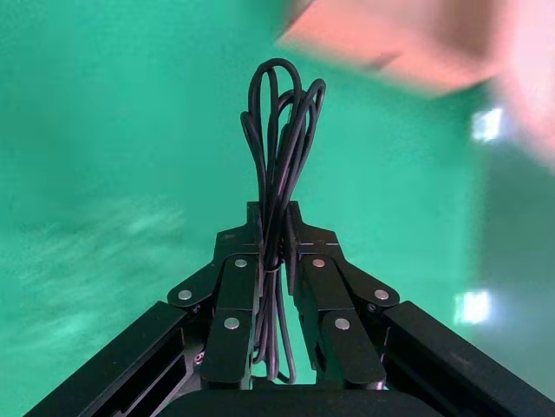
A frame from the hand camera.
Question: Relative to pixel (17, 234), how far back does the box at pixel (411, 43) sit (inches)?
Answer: 4.3 inches

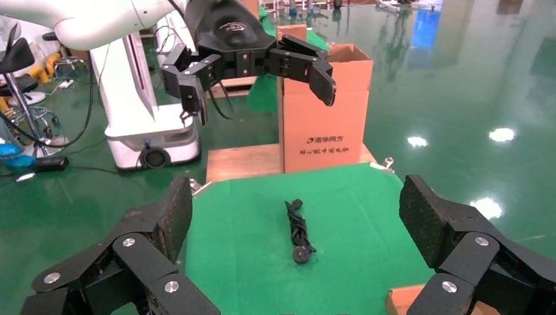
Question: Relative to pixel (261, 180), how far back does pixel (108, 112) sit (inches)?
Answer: 47.0 inches

